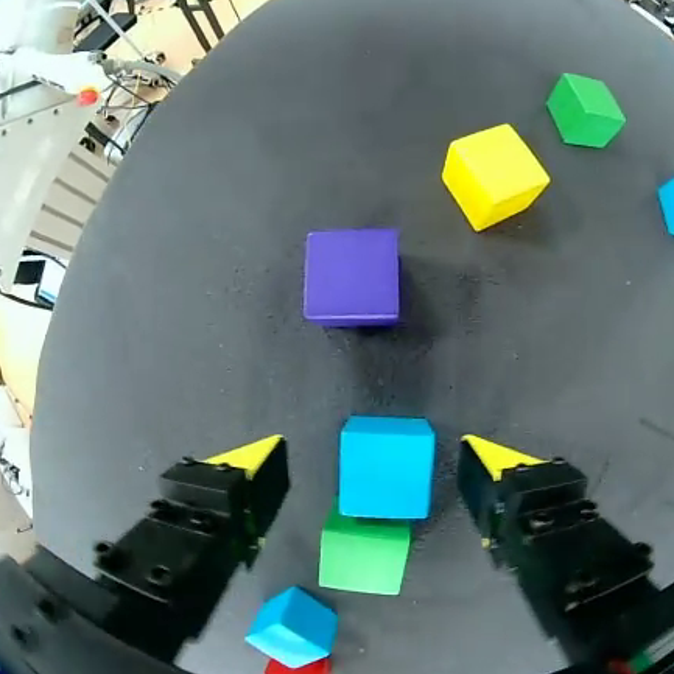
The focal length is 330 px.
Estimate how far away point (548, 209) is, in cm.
13.4
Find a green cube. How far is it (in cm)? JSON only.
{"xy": [366, 556], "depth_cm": 9.1}
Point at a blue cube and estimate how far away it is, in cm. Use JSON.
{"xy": [386, 469], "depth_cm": 9.4}
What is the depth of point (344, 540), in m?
0.092
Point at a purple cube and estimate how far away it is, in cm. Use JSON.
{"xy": [352, 276], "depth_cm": 10.1}
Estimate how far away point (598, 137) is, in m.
0.130
